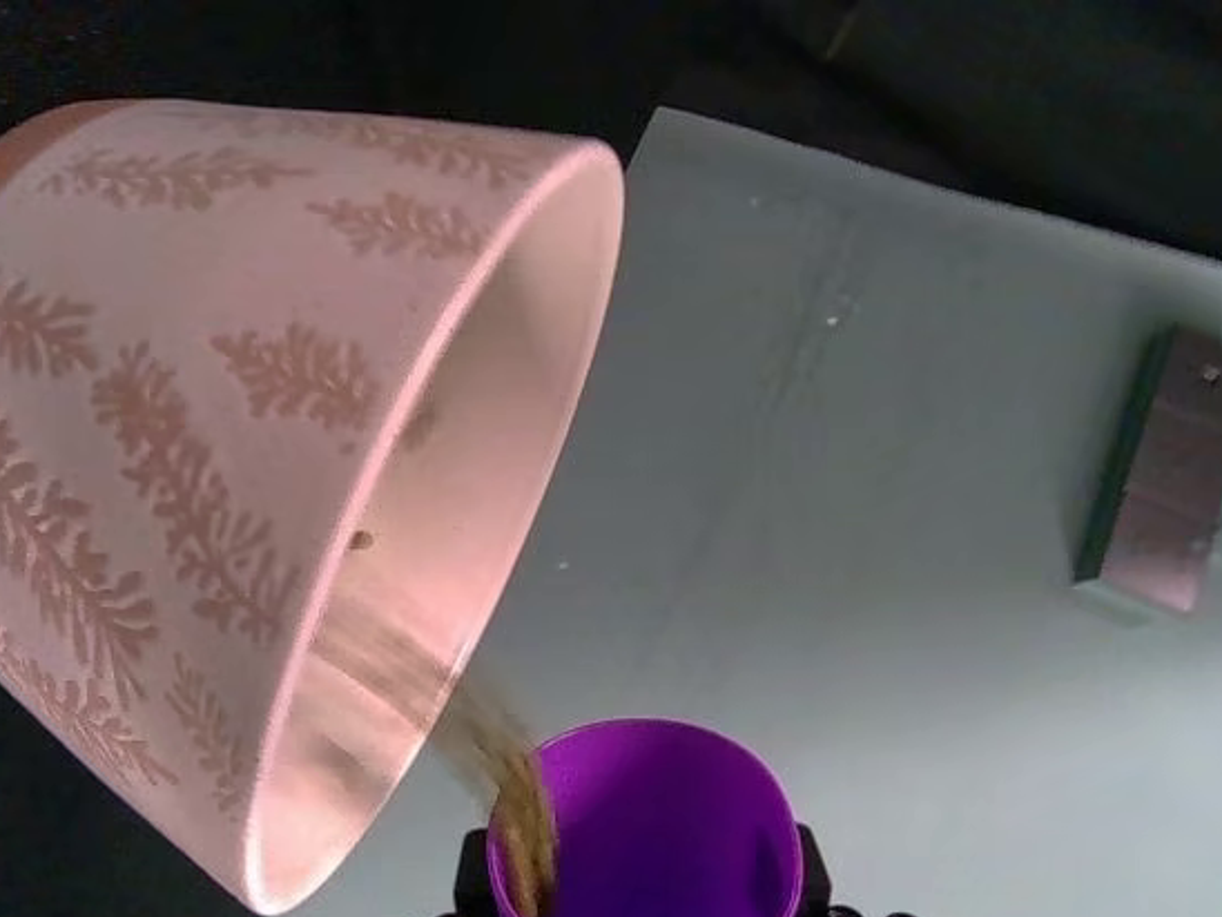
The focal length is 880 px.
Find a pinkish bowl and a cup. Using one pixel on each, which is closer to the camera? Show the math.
Pinkish bowl: pixel (201, 494), depth ≈ 9.0 cm
Cup: pixel (645, 886), depth ≈ 16.6 cm
Compare the depths: 9.0 < 16.6
Answer: pinkish bowl
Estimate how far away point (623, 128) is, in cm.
46.3
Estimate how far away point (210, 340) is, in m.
0.093
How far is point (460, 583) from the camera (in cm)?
20.9
